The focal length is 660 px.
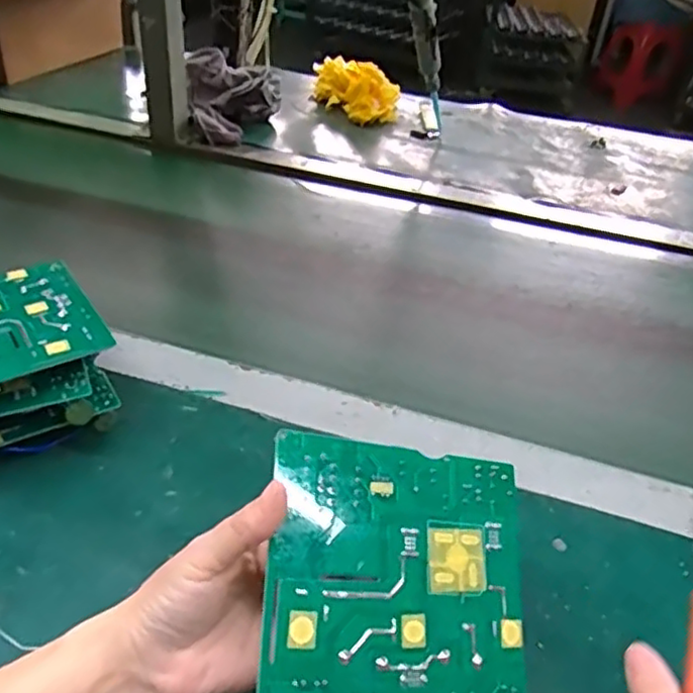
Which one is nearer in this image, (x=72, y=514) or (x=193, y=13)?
(x=72, y=514)

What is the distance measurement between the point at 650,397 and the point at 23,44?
1071mm

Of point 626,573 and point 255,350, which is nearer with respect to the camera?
point 626,573

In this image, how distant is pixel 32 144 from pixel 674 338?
0.842 meters

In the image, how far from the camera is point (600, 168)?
954 millimetres

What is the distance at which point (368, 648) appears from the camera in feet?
0.915

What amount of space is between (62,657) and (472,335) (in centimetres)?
41.9

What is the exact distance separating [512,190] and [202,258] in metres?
0.439

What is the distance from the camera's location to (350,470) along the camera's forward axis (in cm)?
30.0

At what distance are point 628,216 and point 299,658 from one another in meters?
0.740

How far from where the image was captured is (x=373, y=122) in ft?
3.422

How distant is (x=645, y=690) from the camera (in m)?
0.269

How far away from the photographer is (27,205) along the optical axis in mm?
743

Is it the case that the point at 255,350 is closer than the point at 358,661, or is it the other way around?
the point at 358,661

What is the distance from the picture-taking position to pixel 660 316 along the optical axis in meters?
0.663

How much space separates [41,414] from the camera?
0.432 m

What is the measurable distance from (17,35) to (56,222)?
1.712 ft

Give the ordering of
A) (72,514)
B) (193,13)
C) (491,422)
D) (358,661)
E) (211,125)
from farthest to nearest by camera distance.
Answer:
(193,13) → (211,125) → (491,422) → (72,514) → (358,661)

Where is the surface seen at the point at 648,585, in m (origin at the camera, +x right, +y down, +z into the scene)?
(0.182, 0.144, 0.397)

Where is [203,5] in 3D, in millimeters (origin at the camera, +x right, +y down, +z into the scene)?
(-224, -535, 1030)

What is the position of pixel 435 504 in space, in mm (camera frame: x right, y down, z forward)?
(43, 76, 314)

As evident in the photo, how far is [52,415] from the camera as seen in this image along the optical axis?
434 millimetres

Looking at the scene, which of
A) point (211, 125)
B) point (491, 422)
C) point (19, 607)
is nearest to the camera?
point (19, 607)
